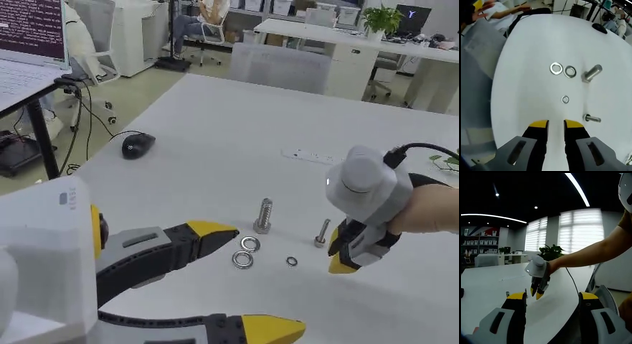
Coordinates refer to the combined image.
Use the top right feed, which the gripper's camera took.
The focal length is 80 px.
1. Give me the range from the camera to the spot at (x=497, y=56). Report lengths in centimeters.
Its depth is about 22.1cm.
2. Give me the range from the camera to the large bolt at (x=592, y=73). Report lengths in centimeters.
Its depth is about 14.7cm.
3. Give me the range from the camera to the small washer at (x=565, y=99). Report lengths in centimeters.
Its depth is about 17.7cm.
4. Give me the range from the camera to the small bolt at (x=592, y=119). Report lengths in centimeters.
Its depth is about 13.2cm.
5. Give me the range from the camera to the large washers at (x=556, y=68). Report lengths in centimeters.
Its depth is about 19.8cm.
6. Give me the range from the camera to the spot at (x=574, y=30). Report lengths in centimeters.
Its depth is about 24.9cm.
